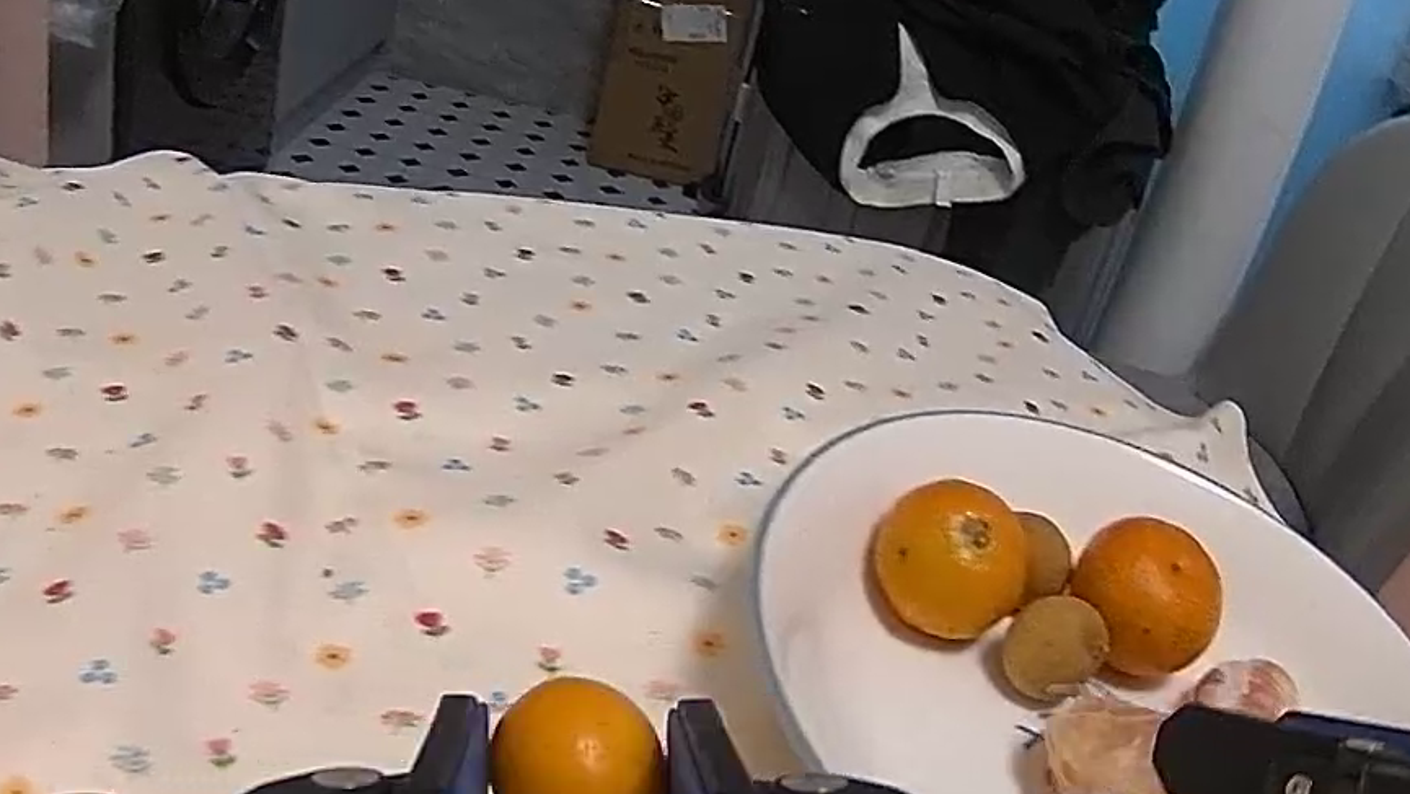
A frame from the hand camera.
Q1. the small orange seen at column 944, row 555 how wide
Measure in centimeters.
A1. It measures about 3.8cm.

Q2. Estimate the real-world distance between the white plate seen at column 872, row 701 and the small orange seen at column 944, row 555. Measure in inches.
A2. Estimated: 1.6in.

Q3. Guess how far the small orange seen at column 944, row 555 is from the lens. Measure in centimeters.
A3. Looks like 28.7cm.

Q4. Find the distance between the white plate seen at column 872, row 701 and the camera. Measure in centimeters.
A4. 27.6cm from the camera.

